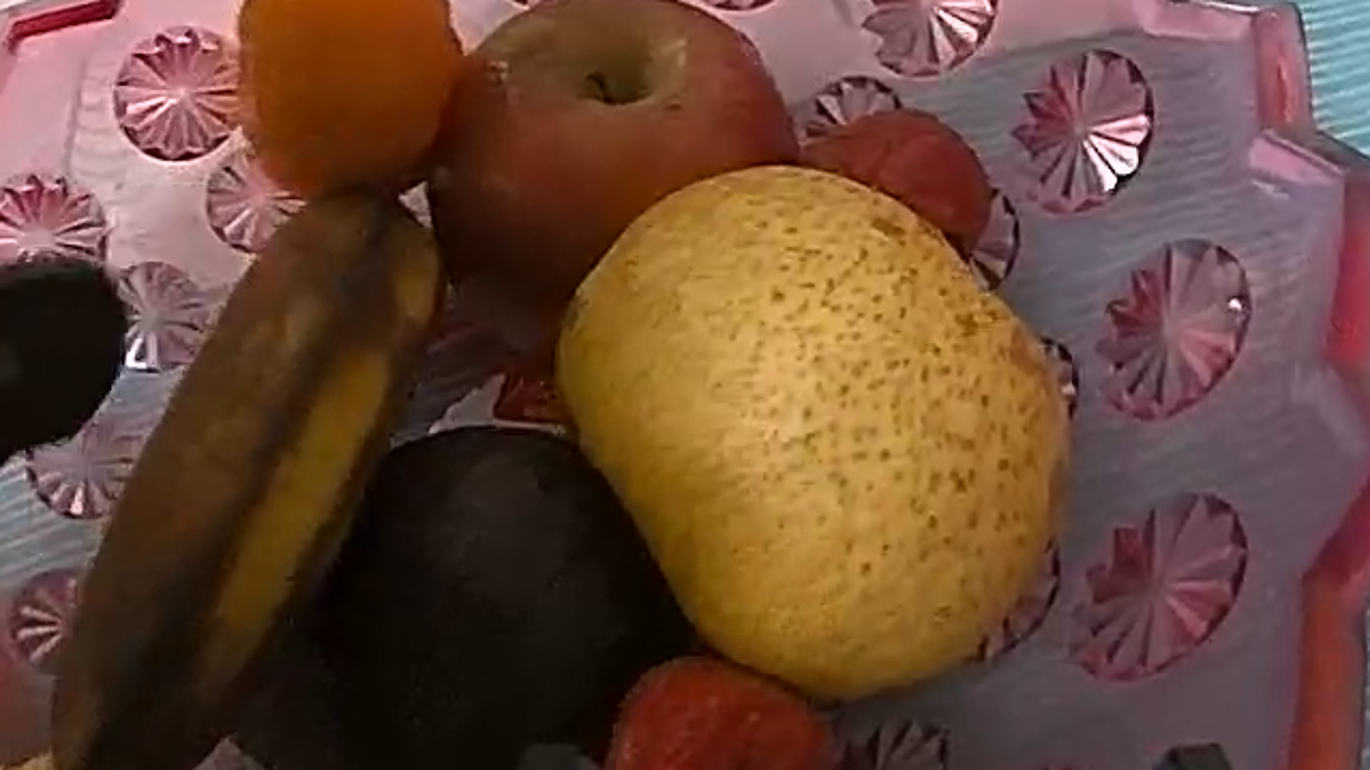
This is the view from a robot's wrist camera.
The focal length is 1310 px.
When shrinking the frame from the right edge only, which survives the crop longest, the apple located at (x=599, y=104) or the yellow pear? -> the apple
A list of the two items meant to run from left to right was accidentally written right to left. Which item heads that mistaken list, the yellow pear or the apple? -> the yellow pear
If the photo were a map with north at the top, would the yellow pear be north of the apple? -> no
